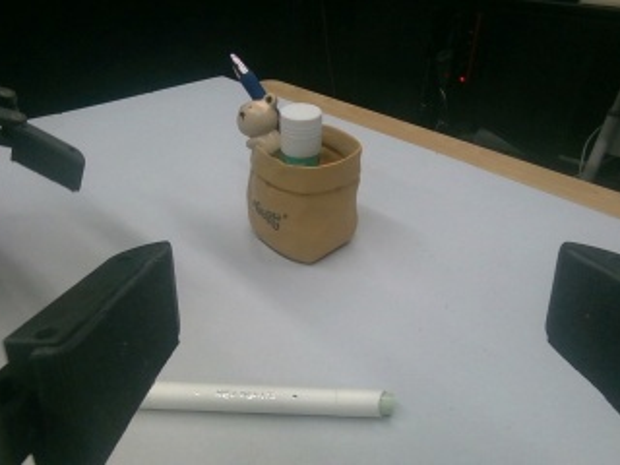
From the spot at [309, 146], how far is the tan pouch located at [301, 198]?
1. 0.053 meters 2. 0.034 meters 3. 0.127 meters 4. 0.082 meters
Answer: 2
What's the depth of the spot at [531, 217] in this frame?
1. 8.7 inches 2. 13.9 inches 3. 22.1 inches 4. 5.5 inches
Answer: 2
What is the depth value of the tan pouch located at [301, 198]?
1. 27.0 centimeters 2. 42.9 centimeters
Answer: 1
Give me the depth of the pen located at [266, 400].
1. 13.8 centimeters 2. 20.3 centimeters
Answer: 2
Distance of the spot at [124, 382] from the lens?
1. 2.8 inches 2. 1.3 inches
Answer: 1
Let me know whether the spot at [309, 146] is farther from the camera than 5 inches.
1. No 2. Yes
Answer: 2
